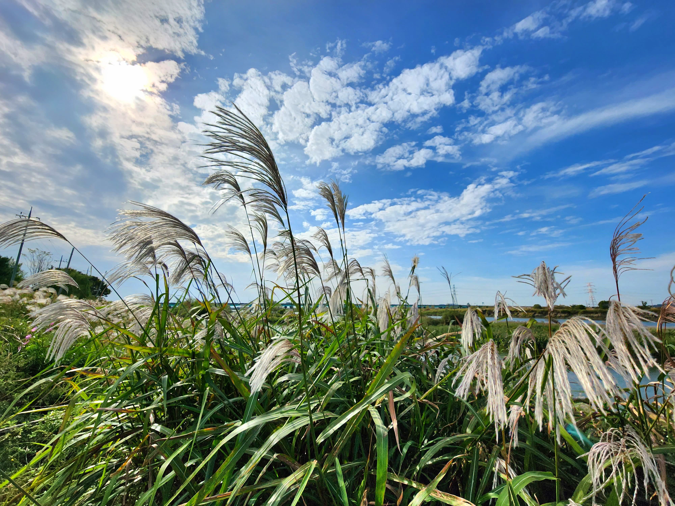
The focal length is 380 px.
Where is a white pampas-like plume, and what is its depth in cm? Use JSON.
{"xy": [580, 362], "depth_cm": 92.8}
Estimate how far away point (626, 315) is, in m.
0.996
